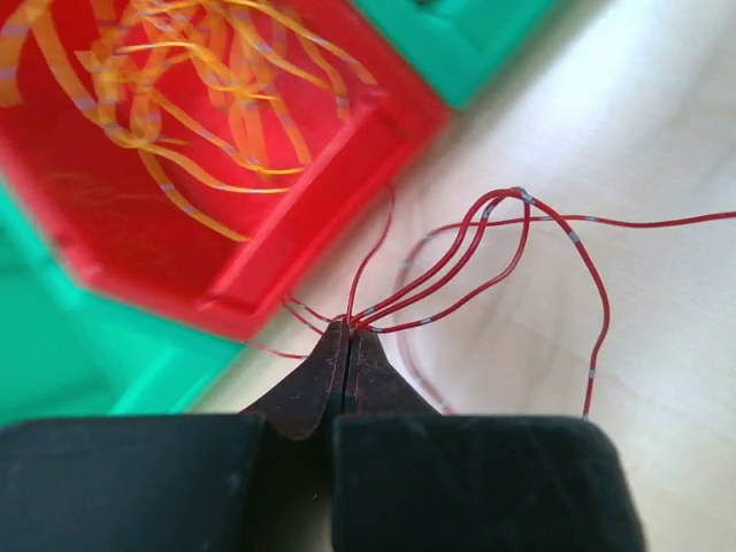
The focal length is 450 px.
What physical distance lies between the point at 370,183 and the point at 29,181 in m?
0.119

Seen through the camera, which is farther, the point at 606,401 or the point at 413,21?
the point at 606,401

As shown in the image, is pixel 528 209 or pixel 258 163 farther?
pixel 258 163

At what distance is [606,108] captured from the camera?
0.513ft

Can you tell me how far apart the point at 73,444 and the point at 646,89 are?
0.601ft

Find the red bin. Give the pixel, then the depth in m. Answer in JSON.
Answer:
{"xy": [289, 246], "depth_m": 0.168}

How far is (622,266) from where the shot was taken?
15.9cm

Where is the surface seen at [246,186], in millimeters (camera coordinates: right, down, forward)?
(-58, -45, 210)

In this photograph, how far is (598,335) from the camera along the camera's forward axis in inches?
6.48

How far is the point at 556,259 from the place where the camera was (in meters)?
0.167

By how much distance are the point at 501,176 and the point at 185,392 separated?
0.162m

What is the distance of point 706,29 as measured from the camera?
14.4 centimetres

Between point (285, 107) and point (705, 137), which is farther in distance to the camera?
point (285, 107)

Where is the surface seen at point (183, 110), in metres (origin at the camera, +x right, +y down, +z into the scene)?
(-0.090, -0.083, 0.215)

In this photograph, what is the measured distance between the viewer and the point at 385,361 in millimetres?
106

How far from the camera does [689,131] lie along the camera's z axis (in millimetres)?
148

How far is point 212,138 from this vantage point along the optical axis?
0.699ft

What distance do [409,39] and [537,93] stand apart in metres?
0.061
